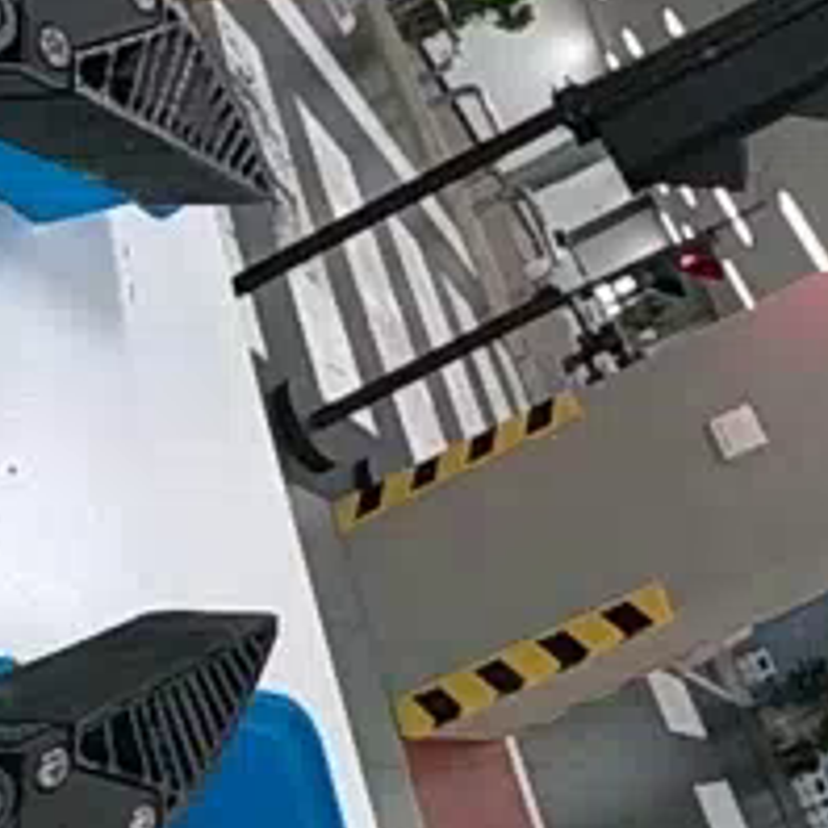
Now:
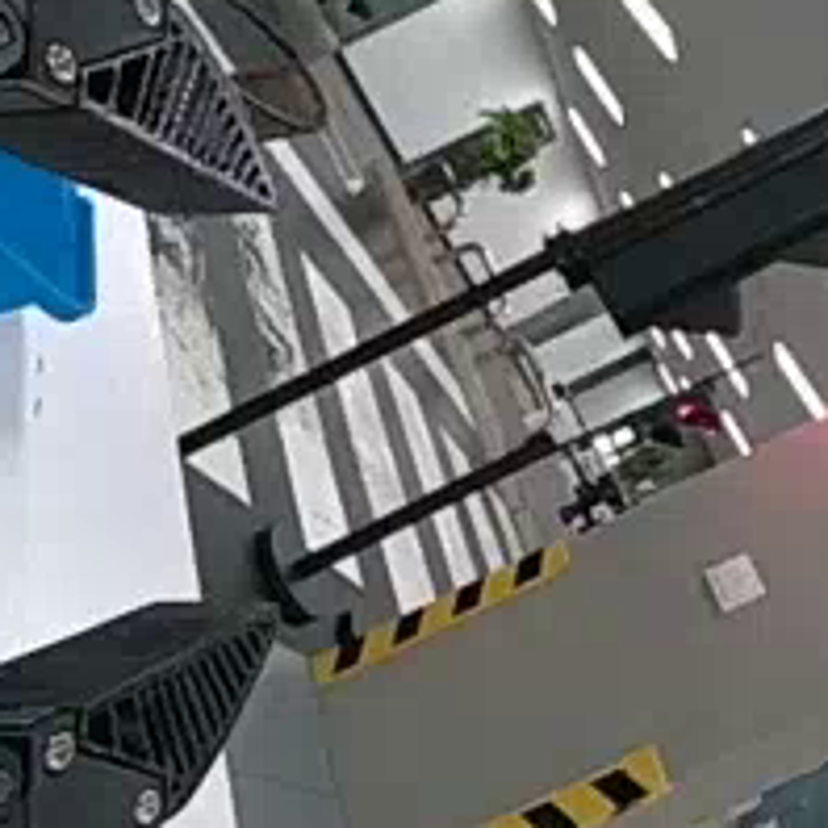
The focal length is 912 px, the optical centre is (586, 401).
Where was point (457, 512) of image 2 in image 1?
[465, 363]
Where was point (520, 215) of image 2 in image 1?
[518, 54]
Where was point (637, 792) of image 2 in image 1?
[643, 621]
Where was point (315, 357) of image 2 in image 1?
[318, 209]
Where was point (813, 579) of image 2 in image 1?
[813, 428]
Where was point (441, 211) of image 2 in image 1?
[436, 50]
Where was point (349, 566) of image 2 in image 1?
[364, 416]
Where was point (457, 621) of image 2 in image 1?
[472, 467]
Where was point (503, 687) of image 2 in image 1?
[518, 529]
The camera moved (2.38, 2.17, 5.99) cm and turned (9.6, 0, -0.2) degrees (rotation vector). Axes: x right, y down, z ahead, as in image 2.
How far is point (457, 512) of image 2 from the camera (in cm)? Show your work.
Same point in image 1: (465, 363)
Lens distortion: small
With the camera's turn undone = (465, 363) rotated by (-9.6, 0, 0.2) degrees = (464, 516)
Parallax in x = 464 − 457 = 7 px, too small to triangulate
Depth by eye ≈ 530.5 cm
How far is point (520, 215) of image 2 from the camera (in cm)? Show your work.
Same point in image 1: (518, 54)
Lens distortion: small
With the camera's turn undone = (518, 54) rotated by (-9.6, 0, 0.2) degrees = (522, 220)
Parallax in y = 220 − 215 = 5 px, too small to triangulate
Depth by eye ≈ 857.2 cm
